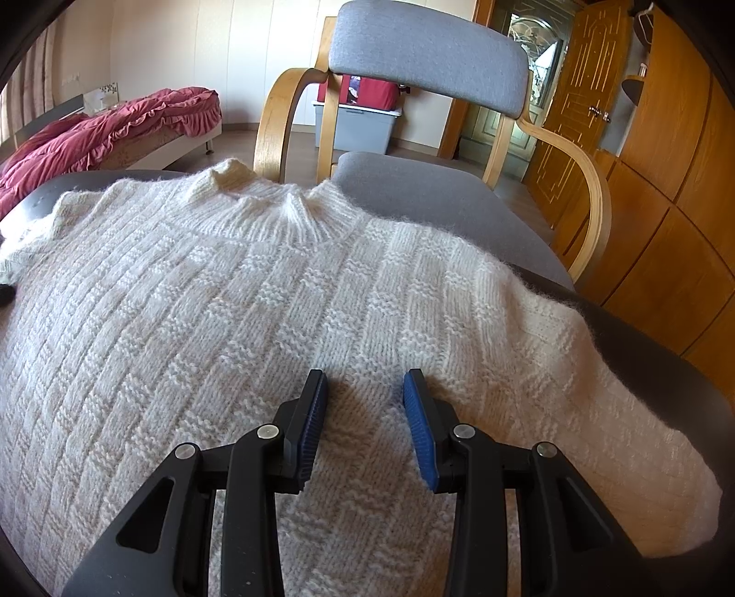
Prompt: If you measured from the camera, would the spot at column 395, row 363 or the spot at column 409, row 540 be closer? Tell me briefly.
Response: the spot at column 409, row 540

Prompt: Along the viewing direction, how far away is the spot at column 382, row 118? Tell me briefly.
Response: 153.8 cm.

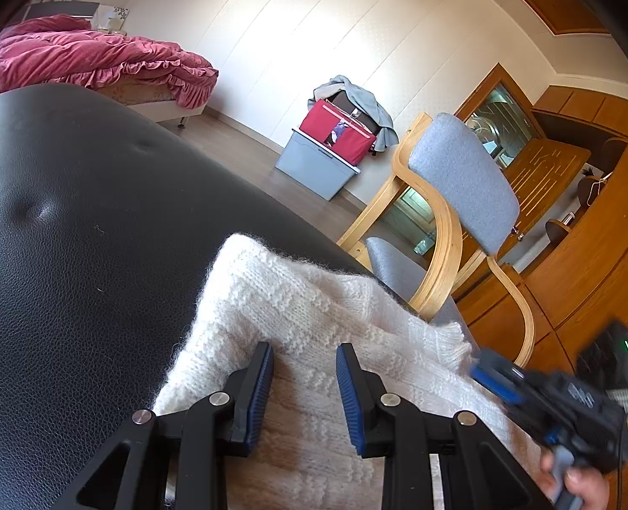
Prompt: If you measured from the camera, would the spot at column 357, row 283 or the spot at column 188, row 111 be closer? Tell me briefly.
Response: the spot at column 357, row 283

Prompt: Along the viewing direction, how far away is the spot at column 204, row 346? Tell me briefly.
Response: 9.8 cm.

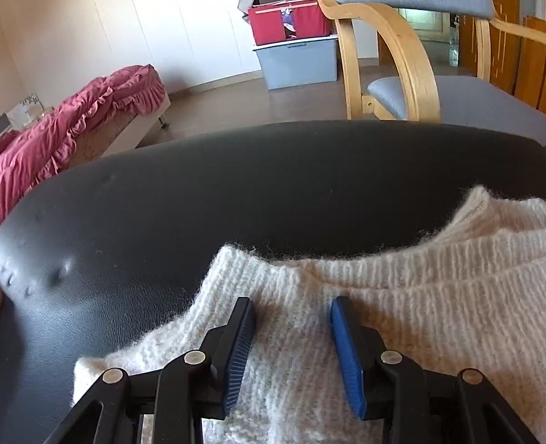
Prompt: If you measured from the camera, would the spot at column 278, row 240 or the spot at column 224, row 93 be closer? Tell me briefly.
Response: the spot at column 278, row 240

Prompt: Along the viewing direction, how far away is the spot at column 357, row 367? Tell me briefly.
Response: 6.8 cm.

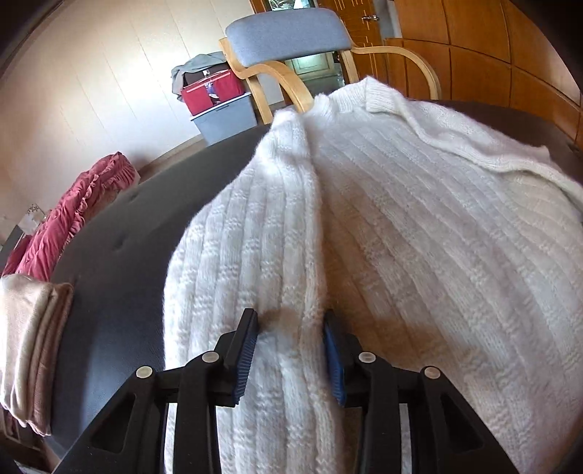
Prompt: If you measured from the camera, would the spot at column 143, row 140 or the spot at column 241, row 300 be closer? Tell me briefly.
Response: the spot at column 241, row 300

Prompt: Along the viewing direction, how far away is the spot at column 382, row 321? Tell me briefly.
Response: 11.2 cm.

